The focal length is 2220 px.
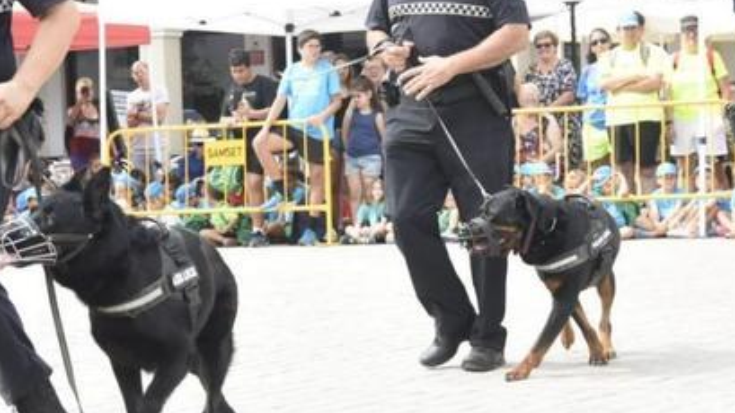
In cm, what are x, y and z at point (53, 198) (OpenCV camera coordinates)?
(-91, -2, 649)

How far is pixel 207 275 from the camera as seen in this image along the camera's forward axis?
7.02 meters

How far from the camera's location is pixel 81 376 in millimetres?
9512

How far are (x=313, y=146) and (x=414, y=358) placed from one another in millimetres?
9415

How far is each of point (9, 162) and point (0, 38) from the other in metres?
0.40

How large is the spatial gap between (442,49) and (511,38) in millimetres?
297

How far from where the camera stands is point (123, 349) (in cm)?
673

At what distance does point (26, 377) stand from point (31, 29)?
489 inches

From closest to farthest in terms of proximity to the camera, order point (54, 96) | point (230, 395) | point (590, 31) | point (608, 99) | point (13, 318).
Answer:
point (13, 318)
point (230, 395)
point (608, 99)
point (590, 31)
point (54, 96)

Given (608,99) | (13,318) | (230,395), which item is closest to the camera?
(13,318)

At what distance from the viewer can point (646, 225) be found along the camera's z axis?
17.9 meters

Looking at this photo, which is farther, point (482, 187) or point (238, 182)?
point (238, 182)

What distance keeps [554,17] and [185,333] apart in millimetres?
16618

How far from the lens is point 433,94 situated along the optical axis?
9.07 m

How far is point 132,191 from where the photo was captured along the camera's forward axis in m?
19.9

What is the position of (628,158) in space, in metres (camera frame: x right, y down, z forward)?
(2.11, -0.38, 17.95)

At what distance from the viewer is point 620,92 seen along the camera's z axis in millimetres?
17984

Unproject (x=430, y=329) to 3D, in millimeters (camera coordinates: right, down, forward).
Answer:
(307, 601, 10877)

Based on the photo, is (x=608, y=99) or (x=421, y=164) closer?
(x=421, y=164)

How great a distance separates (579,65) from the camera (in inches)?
916

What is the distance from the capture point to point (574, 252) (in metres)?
8.68

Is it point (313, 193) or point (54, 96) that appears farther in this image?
point (54, 96)

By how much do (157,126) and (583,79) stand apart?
3877mm
